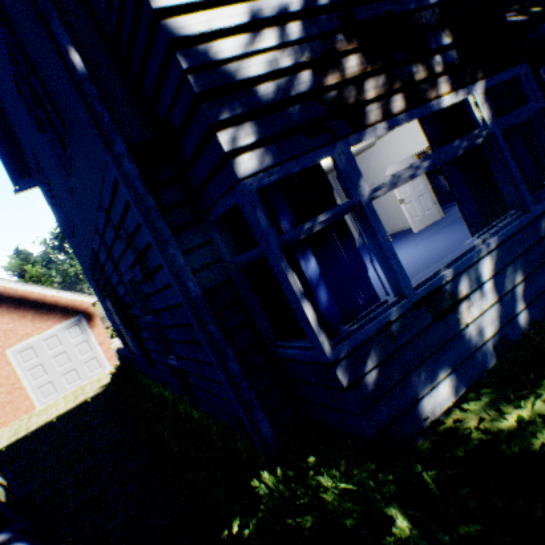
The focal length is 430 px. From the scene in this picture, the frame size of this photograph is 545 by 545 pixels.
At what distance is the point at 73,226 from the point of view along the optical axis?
9.66 meters

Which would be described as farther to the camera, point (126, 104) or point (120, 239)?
point (120, 239)

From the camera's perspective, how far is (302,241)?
11.9 feet

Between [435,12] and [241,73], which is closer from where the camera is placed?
[241,73]

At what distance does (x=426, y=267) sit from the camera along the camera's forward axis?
9.06 m

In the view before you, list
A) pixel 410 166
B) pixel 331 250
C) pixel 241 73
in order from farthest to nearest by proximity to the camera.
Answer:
pixel 410 166 → pixel 331 250 → pixel 241 73

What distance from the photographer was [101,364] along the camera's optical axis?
2072 centimetres

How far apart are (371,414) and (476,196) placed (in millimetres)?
2990

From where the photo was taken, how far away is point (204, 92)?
3280 mm

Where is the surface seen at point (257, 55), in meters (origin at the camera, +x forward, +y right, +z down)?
(3.52, -0.13, -1.81)

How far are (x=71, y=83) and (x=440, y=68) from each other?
372 centimetres

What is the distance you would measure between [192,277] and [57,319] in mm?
18716

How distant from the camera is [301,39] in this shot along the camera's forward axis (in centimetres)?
373

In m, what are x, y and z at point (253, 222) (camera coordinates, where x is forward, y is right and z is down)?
(3.42, -0.16, -0.40)

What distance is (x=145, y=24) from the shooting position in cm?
342

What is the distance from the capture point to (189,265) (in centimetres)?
422

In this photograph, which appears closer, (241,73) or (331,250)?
(241,73)

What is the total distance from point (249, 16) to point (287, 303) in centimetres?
258

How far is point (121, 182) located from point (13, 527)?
12.5ft

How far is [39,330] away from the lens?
19747 millimetres

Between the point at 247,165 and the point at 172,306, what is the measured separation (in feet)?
6.95

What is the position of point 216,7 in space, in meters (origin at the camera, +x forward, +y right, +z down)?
(3.42, -0.46, -2.15)

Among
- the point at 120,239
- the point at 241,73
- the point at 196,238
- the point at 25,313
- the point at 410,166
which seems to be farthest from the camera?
the point at 25,313
